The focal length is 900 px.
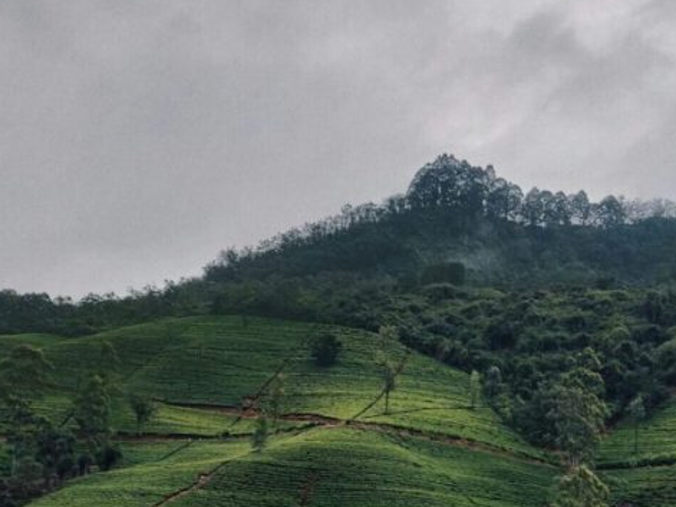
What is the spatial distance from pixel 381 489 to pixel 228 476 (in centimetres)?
915

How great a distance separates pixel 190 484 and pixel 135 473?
5.16 m

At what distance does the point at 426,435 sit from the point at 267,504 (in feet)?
62.4

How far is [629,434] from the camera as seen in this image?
237 ft

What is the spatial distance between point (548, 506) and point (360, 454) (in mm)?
13089

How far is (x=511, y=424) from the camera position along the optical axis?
249 ft

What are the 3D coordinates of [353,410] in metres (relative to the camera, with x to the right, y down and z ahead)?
(1.34, 12.81, 73.80)

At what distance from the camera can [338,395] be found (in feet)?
256

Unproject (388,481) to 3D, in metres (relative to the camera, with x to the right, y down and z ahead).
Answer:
(3.14, 14.38, 56.23)

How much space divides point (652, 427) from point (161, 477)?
4020 cm

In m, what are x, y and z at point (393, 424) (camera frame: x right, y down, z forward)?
(4.36, 13.32, 69.80)

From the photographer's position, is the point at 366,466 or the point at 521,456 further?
the point at 521,456

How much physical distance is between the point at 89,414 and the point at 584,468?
1308 inches

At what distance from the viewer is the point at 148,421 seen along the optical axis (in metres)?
71.0

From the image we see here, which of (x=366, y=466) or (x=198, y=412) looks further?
(x=198, y=412)

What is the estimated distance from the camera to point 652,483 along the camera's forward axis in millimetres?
59778

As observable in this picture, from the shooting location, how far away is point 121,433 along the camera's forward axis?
2789 inches

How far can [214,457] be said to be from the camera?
61.4 m

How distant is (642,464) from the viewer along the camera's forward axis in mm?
63923

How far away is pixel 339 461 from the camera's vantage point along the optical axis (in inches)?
2268
